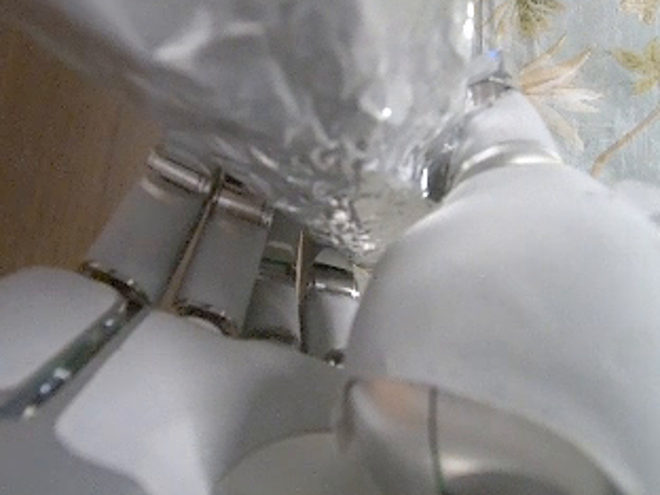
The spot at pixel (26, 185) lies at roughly 20 cm from the camera.
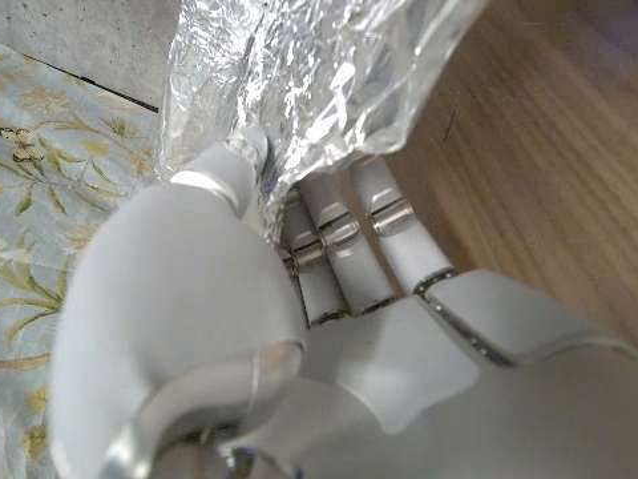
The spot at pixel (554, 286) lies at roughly 16 cm from the camera.
